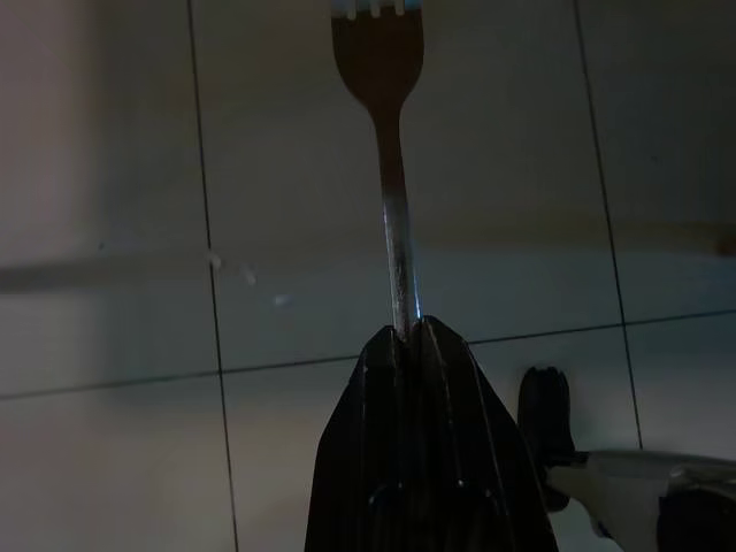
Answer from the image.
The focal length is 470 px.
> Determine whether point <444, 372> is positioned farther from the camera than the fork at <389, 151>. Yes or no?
no
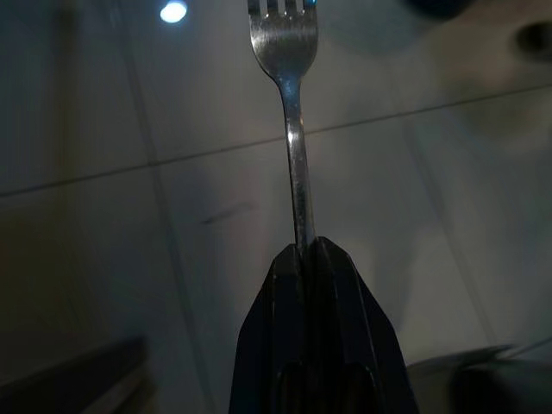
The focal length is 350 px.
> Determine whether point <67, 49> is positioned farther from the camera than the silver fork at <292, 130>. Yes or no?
yes
